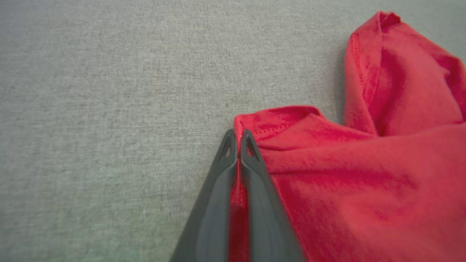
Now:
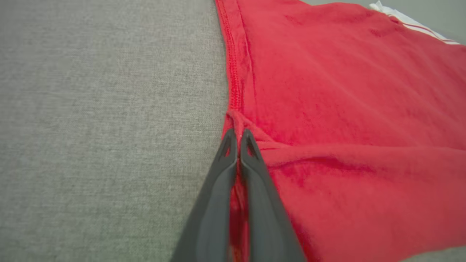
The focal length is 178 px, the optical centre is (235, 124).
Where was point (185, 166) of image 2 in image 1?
[161, 182]
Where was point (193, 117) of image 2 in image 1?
[168, 118]
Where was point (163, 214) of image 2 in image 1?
[136, 250]
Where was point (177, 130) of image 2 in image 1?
[148, 137]
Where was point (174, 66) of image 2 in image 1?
[143, 59]
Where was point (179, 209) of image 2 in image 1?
[156, 241]
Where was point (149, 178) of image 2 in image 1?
[116, 203]
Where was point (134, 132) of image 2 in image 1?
[94, 146]
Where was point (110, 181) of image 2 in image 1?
[66, 212]
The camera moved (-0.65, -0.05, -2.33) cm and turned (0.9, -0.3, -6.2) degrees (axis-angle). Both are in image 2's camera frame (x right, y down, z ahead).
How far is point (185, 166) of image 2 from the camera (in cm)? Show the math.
In image 1: (161, 182)
Lens distortion: small
Without the rotation = (161, 182) rotated by (-0.9, 0.3, 6.2) degrees = (156, 177)
Shift in x = 156 − 185 = -29 px
Pixels from centre = 156 − 235 = -79 px
Depth = (focal length × move right − pixels from centre × move ahead) / shift = (178 × (-0.65) − (-79) × (-2.33)) / (-29) = (-115.7 − 184.07) / (-29) = -299.77 / (-29) = 10.3 cm
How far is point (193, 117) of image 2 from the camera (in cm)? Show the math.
In image 1: (168, 118)
Lens distortion: small
Without the rotation = (168, 118) rotated by (-0.9, 0.3, 6.2) degrees = (170, 114)
Shift in x = 170 − 193 = -23 px
Pixels from centre = 170 − 235 = -65 px
Depth = (focal length × move right − pixels from centre × move ahead) / shift = (178 × (-0.65) − (-65) × (-2.33)) / (-23) = (-115.7 − 151.45) / (-23) = -267.15 / (-23) = 11.6 cm
